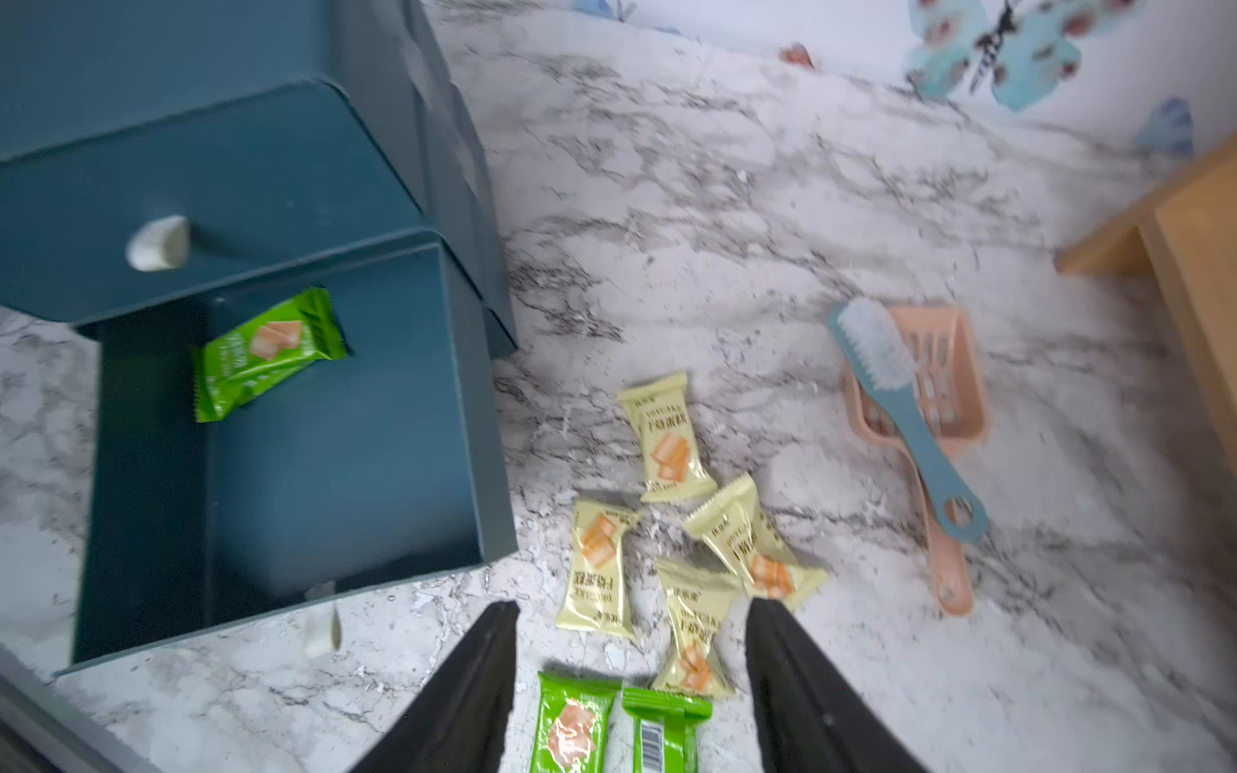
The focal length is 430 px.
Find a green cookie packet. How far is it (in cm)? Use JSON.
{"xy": [577, 701], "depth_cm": 26.5}
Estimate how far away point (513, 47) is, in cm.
46.9
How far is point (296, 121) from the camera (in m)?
0.159
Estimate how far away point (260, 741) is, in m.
0.283
